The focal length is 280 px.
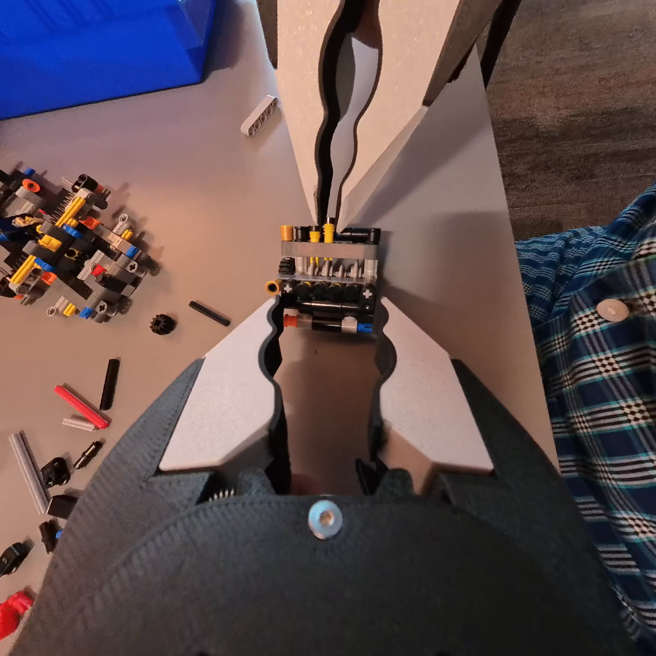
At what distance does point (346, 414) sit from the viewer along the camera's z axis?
148 mm

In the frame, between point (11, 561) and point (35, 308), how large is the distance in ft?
0.512

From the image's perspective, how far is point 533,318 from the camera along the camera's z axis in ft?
0.719

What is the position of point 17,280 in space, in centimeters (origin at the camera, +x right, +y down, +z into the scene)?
(-20.6, -3.1, 18.3)

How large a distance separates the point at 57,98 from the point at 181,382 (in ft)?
1.170

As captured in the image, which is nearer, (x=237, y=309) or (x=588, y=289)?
(x=588, y=289)

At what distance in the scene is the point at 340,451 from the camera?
0.469 feet

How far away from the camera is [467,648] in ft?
0.120

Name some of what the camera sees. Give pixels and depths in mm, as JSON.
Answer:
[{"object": "black gear", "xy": [162, 323], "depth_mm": 172}, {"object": "yellow pin", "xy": [328, 232], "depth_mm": 147}, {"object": "grey beam", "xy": [261, 115], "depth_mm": 214}, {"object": "red axle", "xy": [81, 406], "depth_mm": 168}, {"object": "larger half-built chassis", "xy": [63, 245], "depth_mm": 182}, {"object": "blue bin", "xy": [99, 46], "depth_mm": 217}]

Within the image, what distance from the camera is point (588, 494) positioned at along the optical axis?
147 millimetres

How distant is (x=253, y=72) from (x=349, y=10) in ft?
0.642

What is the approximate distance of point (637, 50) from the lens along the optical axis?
42.51 inches

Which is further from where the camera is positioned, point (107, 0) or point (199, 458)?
point (107, 0)

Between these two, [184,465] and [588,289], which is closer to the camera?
[184,465]

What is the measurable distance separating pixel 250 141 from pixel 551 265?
27.4 cm

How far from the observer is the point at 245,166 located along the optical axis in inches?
8.29

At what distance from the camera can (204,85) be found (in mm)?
246

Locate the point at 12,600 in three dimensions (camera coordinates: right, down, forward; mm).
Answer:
(-162, 140, 141)
